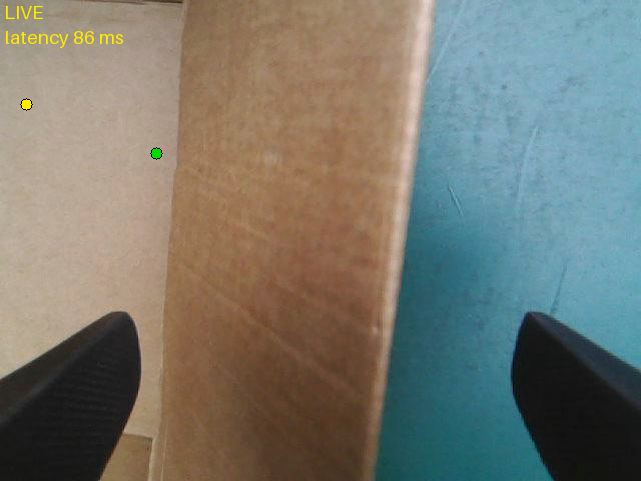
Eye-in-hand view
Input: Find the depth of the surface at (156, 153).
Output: ~7.9 inches.
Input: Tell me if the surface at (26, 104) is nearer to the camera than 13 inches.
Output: Yes.
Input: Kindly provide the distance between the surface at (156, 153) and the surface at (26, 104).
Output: ~2.3 inches.
